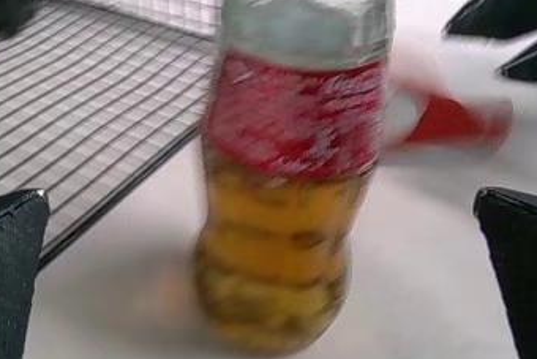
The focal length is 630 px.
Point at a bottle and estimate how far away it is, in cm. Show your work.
Pixel: (291, 125)
Opposite edges: (218, 59), (384, 79)
Span in the image = √((384 − 218)² + (79 − 59)²) = 167 px
True span ≈ 4.8 cm
Depth = focal length × true span ÷ span in the image = 630 × 4.8 ÷ 167 = 18.1 cm
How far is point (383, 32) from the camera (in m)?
0.172
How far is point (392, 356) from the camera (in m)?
0.223
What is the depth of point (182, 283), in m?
0.244
